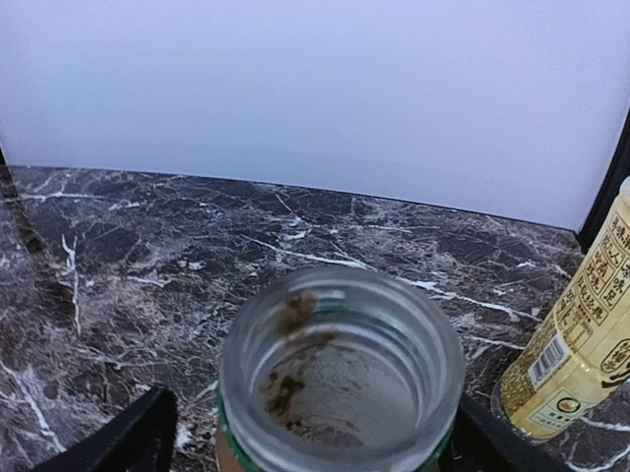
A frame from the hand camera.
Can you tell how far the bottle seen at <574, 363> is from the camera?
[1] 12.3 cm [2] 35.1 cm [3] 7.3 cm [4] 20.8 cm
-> [1]
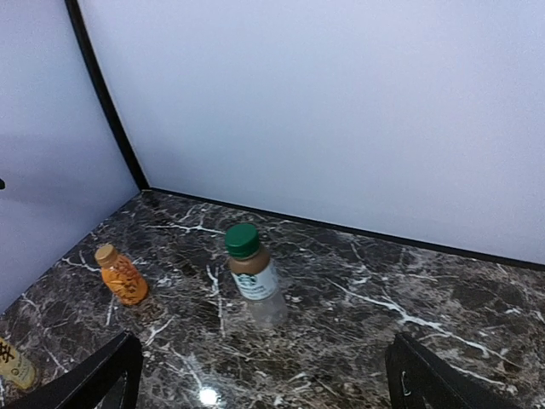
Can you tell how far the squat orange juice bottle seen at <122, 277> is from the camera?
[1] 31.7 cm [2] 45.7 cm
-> [2]
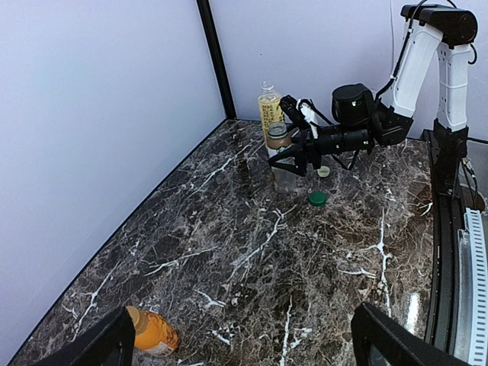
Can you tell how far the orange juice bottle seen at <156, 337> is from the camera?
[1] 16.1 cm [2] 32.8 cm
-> [2]
